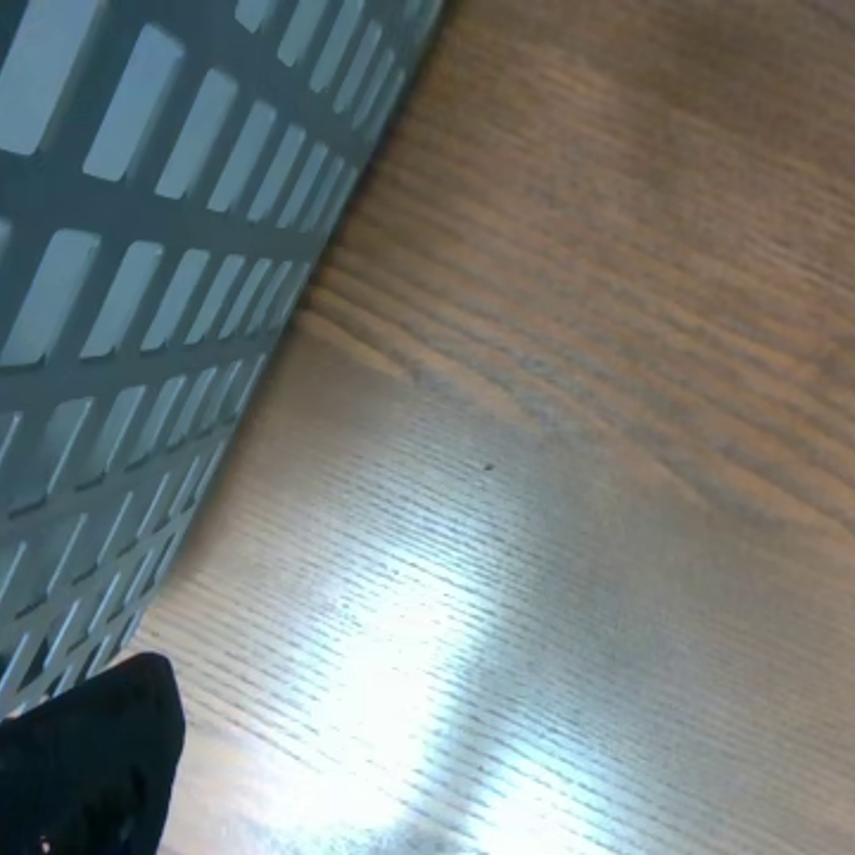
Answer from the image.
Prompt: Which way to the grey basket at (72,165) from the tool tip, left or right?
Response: left

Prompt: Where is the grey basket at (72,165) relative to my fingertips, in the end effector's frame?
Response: left 3.0 in, up 2.2 in and forward 2.3 in

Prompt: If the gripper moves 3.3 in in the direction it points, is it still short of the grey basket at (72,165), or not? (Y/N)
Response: N

